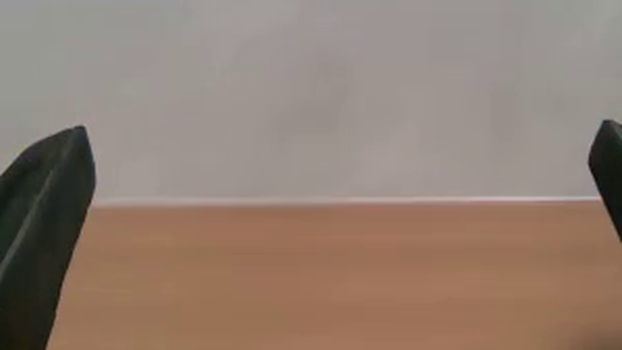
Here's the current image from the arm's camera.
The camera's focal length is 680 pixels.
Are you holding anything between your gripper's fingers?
No
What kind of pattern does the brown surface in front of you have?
Faint horizontal wood grain
Find the real distance, not the image one, between point x=540, y=75 and the wood counter at pixel x=341, y=338. Give it in cm.
39.8 centimetres
camera to point x=357, y=332 distance pls
Give it in cm.
69.0 centimetres
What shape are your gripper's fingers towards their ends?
Tapered, with blunt tips
what is distance of the wood counter at pixel x=341, y=338 to the camera
Give it in cm.
68.5 centimetres
How much distance separates the camera from point x=407, y=191, in cm?
90.2 centimetres
